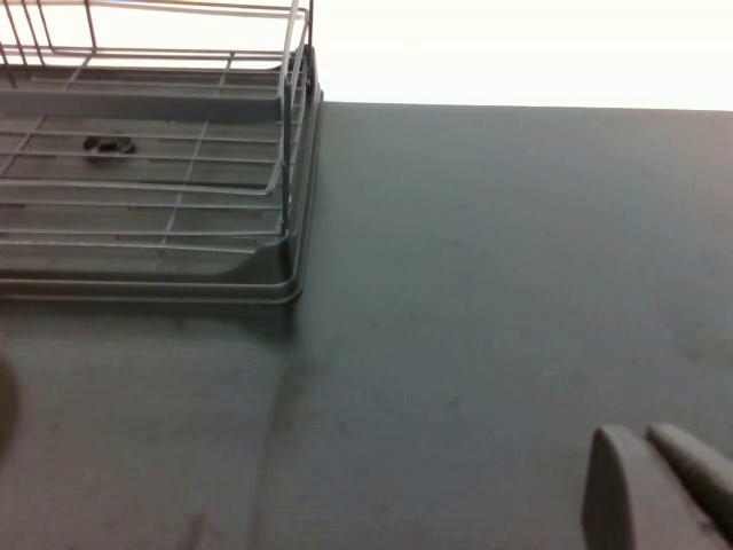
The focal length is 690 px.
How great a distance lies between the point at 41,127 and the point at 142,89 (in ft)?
0.304

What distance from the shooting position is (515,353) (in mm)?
387

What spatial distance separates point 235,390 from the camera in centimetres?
35.0

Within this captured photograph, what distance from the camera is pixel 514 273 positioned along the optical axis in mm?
439

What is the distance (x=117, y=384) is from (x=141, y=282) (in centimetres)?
7.5

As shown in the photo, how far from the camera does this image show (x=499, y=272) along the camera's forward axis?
0.438 m

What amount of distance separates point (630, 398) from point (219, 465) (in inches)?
8.52

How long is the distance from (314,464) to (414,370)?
0.261ft

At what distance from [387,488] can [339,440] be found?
1.32 inches

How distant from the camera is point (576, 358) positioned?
0.388 m

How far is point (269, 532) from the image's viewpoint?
0.295 meters

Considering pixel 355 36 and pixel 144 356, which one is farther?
pixel 355 36

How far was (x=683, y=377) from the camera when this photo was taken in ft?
1.258

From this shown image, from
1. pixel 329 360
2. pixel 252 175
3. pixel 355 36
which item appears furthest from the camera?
pixel 355 36

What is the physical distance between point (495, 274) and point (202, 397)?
19.9 centimetres

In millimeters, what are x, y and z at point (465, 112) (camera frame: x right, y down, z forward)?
(94, -148, 596)

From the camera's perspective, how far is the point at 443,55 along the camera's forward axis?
60.8cm

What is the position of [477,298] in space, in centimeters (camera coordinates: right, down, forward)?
(7.3, 0.9, 41.8)

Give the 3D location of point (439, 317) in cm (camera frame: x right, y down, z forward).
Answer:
(4.8, 2.0, 40.3)

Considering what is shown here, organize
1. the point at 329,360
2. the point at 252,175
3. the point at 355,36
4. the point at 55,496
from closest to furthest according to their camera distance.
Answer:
1. the point at 55,496
2. the point at 329,360
3. the point at 252,175
4. the point at 355,36

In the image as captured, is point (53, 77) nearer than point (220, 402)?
No

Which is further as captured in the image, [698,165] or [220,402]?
[698,165]

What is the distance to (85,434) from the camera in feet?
1.055
